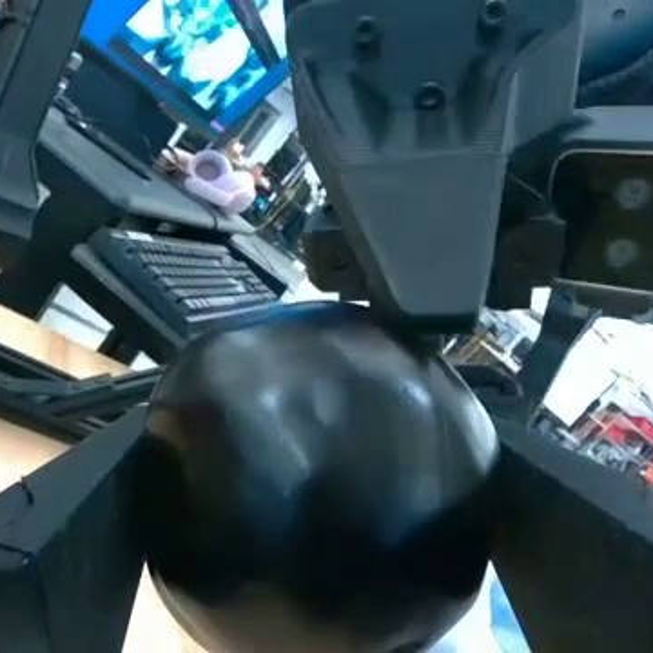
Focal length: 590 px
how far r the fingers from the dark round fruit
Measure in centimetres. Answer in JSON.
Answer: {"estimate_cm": 3.4}
